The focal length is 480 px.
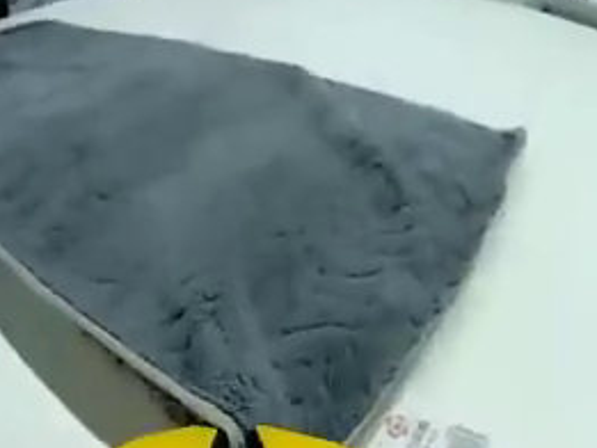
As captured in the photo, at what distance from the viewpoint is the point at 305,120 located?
306mm

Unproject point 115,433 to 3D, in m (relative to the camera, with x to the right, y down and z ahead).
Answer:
(-0.056, 0.068, 0.137)

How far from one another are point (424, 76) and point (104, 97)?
0.958ft

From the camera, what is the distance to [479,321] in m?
0.195

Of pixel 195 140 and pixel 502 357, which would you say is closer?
pixel 502 357

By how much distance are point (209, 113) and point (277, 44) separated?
23.6 centimetres

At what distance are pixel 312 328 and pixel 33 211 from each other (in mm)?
150

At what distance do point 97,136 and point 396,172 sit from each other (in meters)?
0.186

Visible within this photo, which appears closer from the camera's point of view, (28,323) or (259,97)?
(28,323)

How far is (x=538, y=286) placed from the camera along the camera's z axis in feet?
0.693

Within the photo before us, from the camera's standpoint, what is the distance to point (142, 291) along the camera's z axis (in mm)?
184

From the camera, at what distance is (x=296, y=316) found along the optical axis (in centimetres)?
18.2

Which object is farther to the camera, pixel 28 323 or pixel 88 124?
pixel 88 124

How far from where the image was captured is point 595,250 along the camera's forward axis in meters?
0.236

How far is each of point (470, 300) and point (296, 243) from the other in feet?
0.269

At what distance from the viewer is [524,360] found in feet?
0.581

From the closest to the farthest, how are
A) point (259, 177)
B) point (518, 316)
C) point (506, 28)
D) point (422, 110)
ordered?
point (518, 316) → point (259, 177) → point (422, 110) → point (506, 28)

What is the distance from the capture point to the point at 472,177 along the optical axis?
0.270 m

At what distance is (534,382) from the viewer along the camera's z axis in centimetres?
16.7

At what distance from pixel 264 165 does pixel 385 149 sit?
0.240ft

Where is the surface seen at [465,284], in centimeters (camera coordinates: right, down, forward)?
(7.7, 2.8, 21.3)

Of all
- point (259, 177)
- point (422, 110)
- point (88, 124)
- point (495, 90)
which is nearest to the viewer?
point (259, 177)

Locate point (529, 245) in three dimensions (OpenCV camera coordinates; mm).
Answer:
(123, 12, 236)
